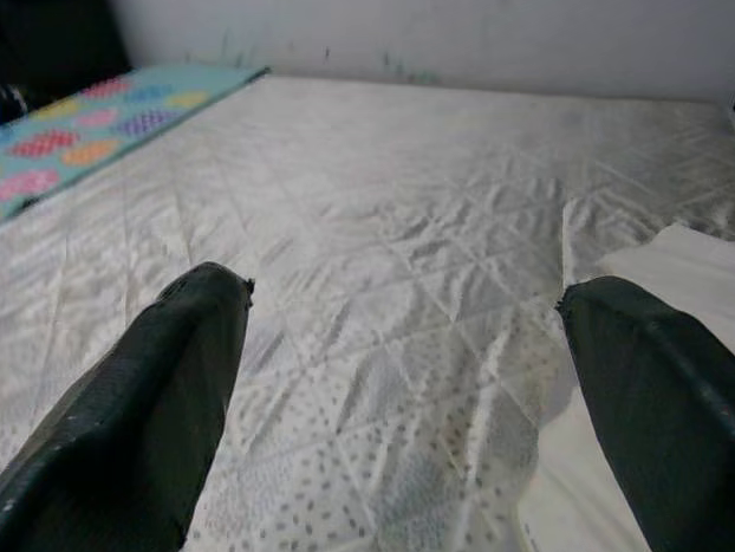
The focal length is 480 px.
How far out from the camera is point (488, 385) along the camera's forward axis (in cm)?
53.1

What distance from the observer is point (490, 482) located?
44.8 cm

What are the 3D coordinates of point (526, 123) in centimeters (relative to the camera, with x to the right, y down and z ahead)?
(34.8, -33.4, 105.7)

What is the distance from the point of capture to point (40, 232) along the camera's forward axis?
84.2cm

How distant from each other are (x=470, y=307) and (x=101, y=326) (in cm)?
48.4

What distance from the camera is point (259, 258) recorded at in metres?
0.733

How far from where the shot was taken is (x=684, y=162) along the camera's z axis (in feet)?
2.874

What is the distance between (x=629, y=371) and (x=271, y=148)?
1.039m

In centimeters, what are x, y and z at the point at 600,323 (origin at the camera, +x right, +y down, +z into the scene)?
(4.3, 0.9, 8.9)

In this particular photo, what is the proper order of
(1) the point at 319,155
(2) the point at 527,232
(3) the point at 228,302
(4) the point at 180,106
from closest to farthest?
(3) the point at 228,302 < (2) the point at 527,232 < (1) the point at 319,155 < (4) the point at 180,106

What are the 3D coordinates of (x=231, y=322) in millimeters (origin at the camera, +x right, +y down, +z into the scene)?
(-25, 8, 88)

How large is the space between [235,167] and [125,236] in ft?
0.890

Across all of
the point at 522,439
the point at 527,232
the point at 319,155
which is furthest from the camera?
the point at 319,155

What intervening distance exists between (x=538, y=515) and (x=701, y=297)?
22.2cm

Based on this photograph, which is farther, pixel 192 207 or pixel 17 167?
pixel 17 167

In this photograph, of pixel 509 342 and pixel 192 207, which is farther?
pixel 192 207

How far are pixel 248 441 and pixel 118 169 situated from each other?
2.533 feet

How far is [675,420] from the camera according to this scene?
68 mm

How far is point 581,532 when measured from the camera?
0.287 meters

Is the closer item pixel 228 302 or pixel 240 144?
pixel 228 302

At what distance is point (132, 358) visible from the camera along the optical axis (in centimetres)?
6.4

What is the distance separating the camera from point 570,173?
0.878 meters

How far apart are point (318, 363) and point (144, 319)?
0.503 m
